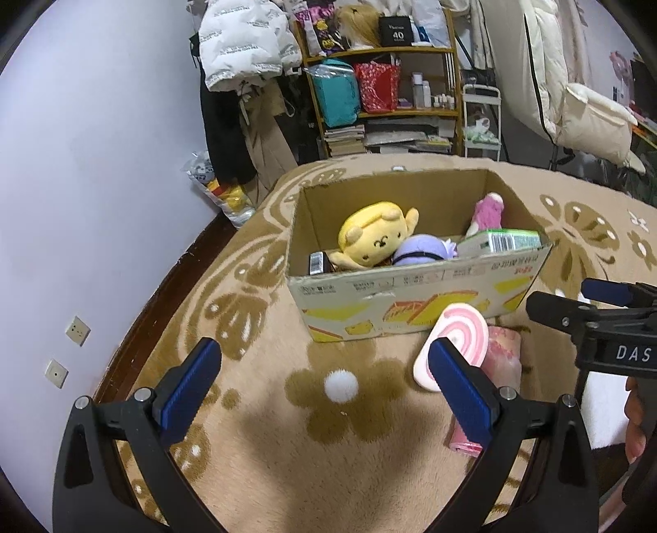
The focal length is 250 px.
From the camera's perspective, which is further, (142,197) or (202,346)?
(142,197)

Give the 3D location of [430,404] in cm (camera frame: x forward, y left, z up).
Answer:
(19.5, -9.7, -12.6)

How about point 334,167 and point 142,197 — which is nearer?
point 334,167

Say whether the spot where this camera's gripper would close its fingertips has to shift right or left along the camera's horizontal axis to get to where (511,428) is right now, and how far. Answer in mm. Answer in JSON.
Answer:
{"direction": "right", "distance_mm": 53}

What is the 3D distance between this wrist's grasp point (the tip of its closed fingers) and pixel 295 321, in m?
0.164

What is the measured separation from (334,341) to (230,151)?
3.330ft

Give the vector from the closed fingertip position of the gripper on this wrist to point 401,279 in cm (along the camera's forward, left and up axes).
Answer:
(5.5, -5.8, 2.6)

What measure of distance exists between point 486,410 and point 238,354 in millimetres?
281

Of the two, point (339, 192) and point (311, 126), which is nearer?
point (339, 192)

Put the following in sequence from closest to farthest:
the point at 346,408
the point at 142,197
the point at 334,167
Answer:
the point at 346,408 → the point at 334,167 → the point at 142,197

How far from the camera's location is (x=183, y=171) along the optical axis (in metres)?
1.016

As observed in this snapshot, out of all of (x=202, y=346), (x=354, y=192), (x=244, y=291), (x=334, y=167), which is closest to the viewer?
(x=202, y=346)

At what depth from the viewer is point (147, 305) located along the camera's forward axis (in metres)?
0.907

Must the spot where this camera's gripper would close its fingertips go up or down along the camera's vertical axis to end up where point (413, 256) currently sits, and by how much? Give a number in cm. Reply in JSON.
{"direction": "up", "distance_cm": 4.7}

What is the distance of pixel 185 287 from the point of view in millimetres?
1101

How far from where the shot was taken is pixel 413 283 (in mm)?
190

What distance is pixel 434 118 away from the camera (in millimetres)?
1002

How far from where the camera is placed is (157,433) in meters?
0.050

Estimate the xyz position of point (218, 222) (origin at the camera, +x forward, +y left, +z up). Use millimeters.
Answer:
(1300, 590, 253)

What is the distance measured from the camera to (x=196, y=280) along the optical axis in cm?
116.6

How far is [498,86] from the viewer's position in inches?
28.66

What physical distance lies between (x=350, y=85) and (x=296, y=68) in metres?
0.250

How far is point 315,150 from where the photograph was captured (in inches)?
47.49

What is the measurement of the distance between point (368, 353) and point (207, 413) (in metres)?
0.193

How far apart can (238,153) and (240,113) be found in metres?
0.186

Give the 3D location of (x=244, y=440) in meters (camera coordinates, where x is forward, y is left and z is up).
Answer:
(0.193, 0.077, -0.165)

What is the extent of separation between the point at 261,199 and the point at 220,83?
64.2 cm
